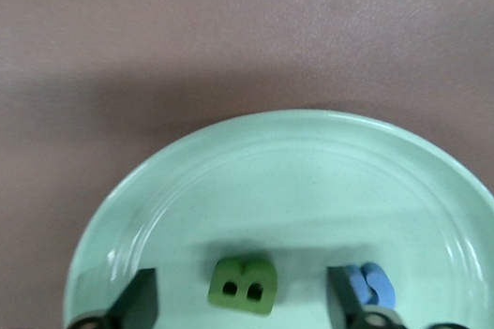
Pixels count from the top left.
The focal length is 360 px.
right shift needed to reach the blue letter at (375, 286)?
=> Yes.
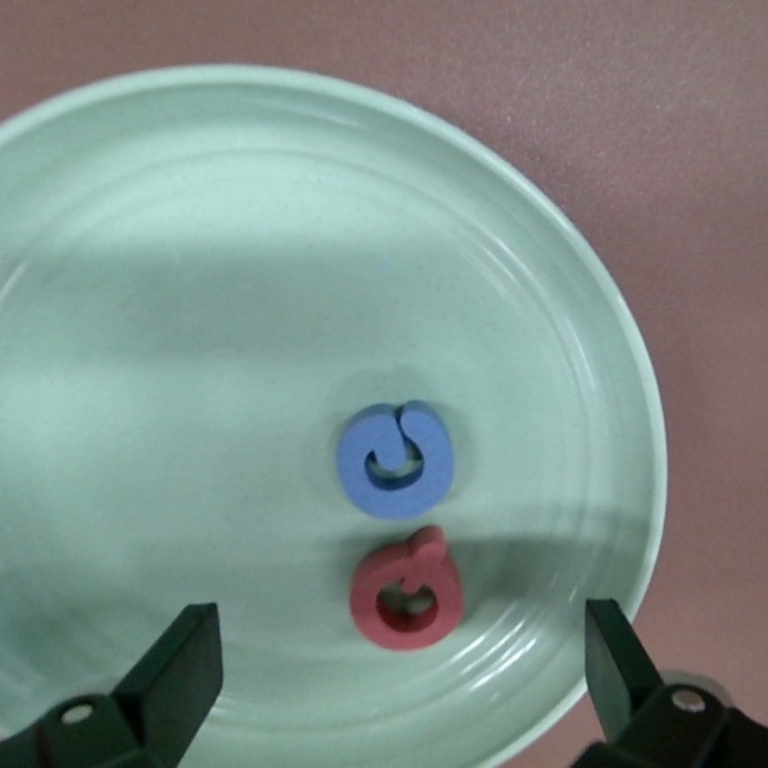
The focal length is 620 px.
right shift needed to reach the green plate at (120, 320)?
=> No.
